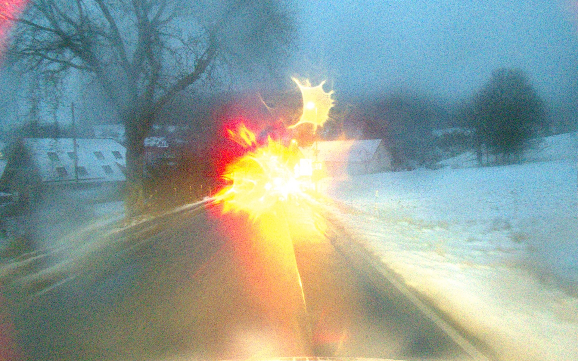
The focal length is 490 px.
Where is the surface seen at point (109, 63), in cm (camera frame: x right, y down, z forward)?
(-945, -559, 2492)

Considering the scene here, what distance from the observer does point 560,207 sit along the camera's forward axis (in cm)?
1916

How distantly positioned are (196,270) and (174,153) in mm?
30251

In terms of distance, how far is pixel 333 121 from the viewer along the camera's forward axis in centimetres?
4994

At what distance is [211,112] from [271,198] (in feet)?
141

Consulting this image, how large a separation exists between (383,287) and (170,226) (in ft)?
33.8

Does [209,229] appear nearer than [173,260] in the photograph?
No

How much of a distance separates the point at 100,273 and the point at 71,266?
5.61 ft

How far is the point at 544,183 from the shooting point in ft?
117

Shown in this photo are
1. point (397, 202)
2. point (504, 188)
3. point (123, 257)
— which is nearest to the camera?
point (123, 257)

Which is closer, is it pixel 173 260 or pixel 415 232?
pixel 173 260

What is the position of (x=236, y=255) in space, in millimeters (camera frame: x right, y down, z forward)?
(-1042, 1355, 8886)

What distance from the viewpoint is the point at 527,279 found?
695cm

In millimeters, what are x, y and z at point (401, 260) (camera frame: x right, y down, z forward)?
(1822, 1342, 8214)

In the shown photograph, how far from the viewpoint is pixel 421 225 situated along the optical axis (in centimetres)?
1534

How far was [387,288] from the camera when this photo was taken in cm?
652

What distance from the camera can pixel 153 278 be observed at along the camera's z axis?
22.9 feet

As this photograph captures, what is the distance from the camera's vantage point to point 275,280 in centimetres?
697

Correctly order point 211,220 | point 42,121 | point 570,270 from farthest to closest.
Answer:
point 42,121, point 211,220, point 570,270

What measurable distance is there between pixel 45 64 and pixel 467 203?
76.2 ft

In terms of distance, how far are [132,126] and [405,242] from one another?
55.7 feet

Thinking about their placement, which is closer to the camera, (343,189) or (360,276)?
(360,276)

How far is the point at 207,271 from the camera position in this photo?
7442 millimetres
